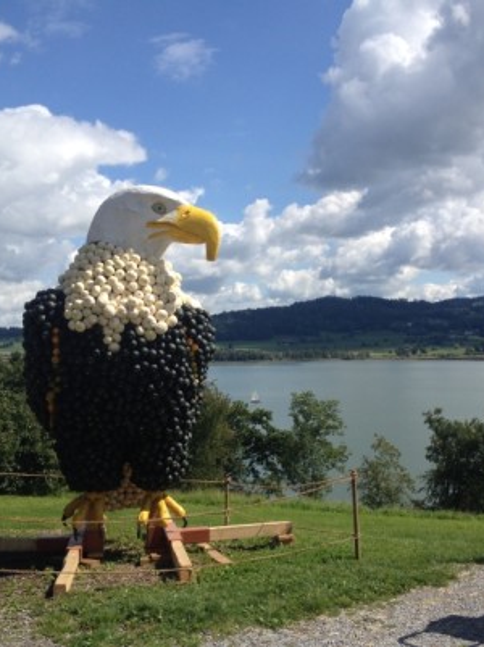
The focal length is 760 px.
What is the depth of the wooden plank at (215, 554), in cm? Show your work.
Endpoints: (199, 544), (229, 564)
True span ≈ 43.9 cm
Span in pixels = sqrt((229 - 199)^2 + (564 - 544)^2) = 36 px
Distance = focal length * true span / span in pixels = 760 * 43.9 / 36 = 926.8 cm
